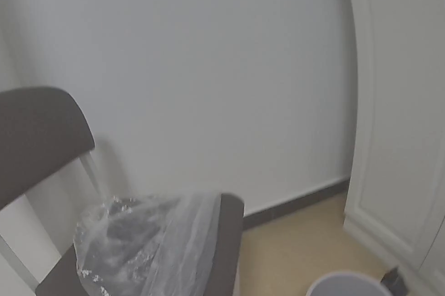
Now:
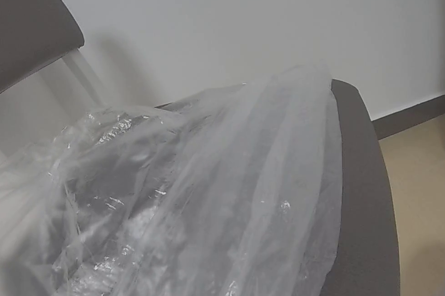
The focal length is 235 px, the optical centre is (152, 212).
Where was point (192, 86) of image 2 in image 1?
[155, 178]
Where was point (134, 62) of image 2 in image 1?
[119, 158]
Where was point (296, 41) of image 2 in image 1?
[228, 152]
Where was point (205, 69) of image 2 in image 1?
[165, 167]
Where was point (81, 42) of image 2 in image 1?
[92, 147]
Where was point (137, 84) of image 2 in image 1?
[118, 172]
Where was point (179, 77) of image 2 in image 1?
[147, 171]
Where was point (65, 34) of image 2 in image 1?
[85, 140]
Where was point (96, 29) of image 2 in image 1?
[97, 131]
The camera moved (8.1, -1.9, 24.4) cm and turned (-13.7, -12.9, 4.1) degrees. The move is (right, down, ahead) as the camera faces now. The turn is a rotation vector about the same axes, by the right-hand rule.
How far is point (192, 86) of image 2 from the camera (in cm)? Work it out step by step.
Match in image 1: (155, 178)
Lens distortion: too large to triangulate
Estimated depth ≈ 53.3 cm
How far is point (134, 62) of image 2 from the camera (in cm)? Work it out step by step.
Match in image 1: (119, 158)
Lens distortion: too large to triangulate
Estimated depth ≈ 49.1 cm
